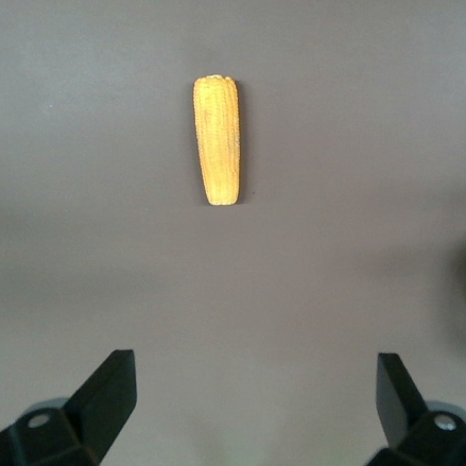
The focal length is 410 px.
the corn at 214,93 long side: 15.3 centimetres
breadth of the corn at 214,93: 4.9 centimetres
